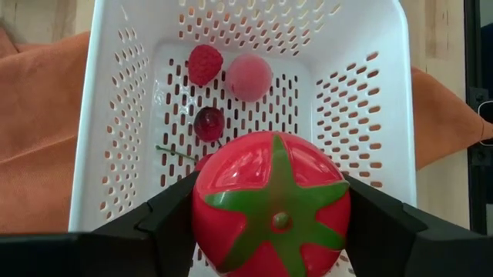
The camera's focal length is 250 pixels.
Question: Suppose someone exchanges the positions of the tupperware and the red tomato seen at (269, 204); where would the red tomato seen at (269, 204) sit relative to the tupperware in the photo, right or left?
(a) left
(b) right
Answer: a

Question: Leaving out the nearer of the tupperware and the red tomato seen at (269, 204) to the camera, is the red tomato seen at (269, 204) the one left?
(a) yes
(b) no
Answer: b

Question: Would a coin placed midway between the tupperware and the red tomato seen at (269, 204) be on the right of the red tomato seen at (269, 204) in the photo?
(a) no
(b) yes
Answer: a

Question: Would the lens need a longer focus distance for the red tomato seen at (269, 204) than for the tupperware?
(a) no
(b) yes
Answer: a

